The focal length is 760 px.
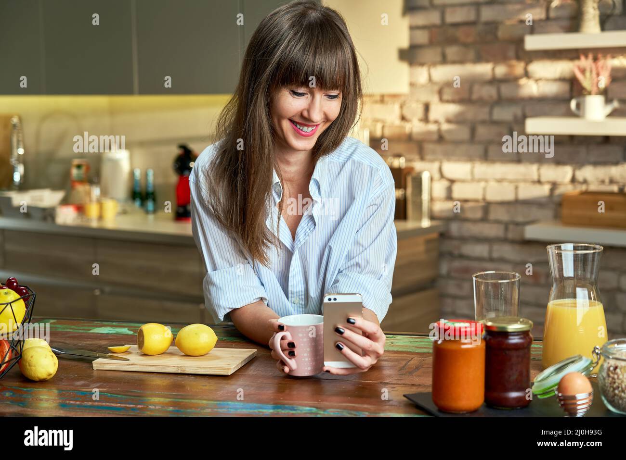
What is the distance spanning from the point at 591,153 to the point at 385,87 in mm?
887

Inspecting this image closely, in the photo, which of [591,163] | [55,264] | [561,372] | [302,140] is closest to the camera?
[561,372]

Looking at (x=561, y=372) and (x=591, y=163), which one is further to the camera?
(x=591, y=163)

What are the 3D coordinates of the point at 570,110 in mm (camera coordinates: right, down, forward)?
(998, -464, 2947)

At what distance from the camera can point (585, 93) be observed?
9.30 feet

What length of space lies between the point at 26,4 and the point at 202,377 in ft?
9.95

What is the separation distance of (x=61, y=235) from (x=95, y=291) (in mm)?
318

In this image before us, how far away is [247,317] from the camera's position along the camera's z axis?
156 cm

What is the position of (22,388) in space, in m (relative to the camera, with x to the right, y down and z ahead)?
(-0.48, 0.26, 1.25)

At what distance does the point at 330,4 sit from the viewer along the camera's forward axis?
126 inches

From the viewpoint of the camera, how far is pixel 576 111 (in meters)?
2.83

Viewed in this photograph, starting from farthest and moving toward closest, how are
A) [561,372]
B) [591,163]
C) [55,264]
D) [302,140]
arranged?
[55,264] > [591,163] > [302,140] > [561,372]

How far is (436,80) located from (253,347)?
2.07 m

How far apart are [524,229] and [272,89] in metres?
1.80

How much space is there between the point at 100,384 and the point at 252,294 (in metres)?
0.44

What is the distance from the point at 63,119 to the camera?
4.17 meters

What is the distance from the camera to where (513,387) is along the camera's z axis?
109 centimetres

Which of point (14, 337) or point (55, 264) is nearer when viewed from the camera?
point (14, 337)

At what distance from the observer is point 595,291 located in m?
1.27

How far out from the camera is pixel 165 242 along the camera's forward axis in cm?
318

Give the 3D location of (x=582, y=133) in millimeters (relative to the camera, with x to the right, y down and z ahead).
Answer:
(990, -355, 2793)

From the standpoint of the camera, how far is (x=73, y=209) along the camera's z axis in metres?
3.60

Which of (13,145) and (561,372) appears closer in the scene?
(561,372)
